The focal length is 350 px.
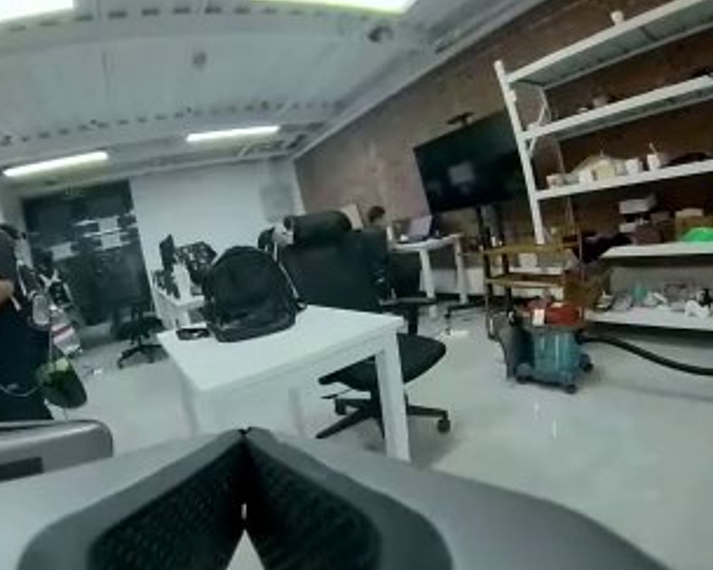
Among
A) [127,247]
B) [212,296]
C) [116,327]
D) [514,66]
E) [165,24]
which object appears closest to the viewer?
[212,296]

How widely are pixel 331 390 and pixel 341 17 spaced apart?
306.3cm

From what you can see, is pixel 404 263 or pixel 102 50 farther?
pixel 404 263

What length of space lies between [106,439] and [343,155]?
542.7 centimetres

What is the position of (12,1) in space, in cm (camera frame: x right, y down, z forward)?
(-145.6, -132.6, 81.7)

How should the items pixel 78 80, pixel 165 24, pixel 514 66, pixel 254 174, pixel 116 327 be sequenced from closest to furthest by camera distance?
pixel 165 24
pixel 78 80
pixel 514 66
pixel 116 327
pixel 254 174

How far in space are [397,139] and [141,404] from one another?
3.994 m

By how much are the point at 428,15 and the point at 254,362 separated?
3634 millimetres

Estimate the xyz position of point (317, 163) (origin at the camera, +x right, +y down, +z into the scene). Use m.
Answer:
(-0.584, -2.026, 5.728)

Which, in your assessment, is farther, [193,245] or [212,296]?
[193,245]

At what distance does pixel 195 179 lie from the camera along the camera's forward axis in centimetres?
495.0

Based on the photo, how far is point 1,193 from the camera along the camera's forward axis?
3.019 meters

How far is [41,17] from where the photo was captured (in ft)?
4.324

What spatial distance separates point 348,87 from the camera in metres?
4.409

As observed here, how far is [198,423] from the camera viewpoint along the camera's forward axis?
1.367 meters

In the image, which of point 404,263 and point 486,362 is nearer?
point 486,362

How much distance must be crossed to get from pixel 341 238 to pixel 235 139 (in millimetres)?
3758

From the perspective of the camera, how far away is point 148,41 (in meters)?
1.868

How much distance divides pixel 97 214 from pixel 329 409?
14.925 ft

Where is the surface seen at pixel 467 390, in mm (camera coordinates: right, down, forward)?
(664, 611, 2122)

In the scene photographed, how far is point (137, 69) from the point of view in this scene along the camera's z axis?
2.424 meters

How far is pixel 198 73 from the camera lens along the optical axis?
9.595 feet

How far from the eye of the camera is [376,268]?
11.894 feet
